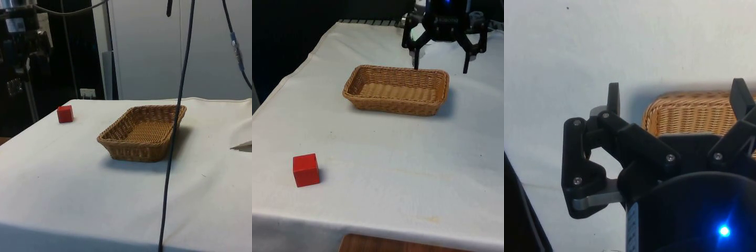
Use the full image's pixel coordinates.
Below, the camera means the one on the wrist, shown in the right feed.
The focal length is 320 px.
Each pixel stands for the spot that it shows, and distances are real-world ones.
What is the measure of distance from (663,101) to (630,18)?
0.409 feet

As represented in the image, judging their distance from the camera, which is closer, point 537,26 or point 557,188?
point 537,26

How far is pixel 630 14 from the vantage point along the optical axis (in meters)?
0.44

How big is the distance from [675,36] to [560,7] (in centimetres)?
16.4

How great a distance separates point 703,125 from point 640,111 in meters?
0.12

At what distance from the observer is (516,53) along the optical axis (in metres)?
0.48

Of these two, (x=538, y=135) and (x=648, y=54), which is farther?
(x=538, y=135)

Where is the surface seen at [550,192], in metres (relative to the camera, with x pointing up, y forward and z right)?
(-0.146, 0.700, -0.173)

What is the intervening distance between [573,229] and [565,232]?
0.02 meters

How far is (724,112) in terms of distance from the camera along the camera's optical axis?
1.792ft

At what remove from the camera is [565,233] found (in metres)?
0.81

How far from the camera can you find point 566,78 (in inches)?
19.97

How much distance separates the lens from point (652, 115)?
0.48 meters

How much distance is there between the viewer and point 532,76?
503mm

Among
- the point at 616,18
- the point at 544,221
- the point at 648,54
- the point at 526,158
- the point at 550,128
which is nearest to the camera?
the point at 616,18

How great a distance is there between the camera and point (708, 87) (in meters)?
0.53

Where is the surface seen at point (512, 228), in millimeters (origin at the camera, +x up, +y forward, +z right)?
(-450, 1413, -513)

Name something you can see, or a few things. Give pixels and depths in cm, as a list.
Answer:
- basket (698, 112): 54.5 cm
